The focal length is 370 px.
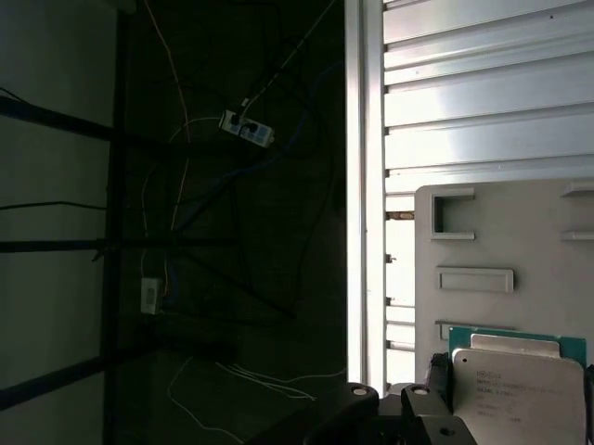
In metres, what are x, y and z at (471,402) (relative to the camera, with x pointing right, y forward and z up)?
(0.069, 0.143, -0.068)

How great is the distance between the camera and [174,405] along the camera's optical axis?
4.447 ft

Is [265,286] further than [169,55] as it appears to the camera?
No

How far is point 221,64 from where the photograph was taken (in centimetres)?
132.0

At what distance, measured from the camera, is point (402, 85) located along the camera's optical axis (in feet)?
1.033

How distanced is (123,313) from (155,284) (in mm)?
196

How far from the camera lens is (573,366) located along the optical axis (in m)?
0.134

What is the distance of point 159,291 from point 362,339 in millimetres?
1220

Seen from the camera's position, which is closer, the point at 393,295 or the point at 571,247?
the point at 571,247

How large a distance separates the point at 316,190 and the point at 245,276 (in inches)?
14.85

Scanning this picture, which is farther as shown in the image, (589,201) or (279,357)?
(279,357)

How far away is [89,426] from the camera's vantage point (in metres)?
1.454

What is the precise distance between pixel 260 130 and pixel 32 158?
788 millimetres

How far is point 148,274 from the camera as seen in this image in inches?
55.30

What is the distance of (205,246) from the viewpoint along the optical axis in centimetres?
131.3

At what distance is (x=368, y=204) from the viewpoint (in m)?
0.320

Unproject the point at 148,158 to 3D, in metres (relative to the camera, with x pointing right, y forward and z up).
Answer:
(-0.578, 1.440, 0.282)
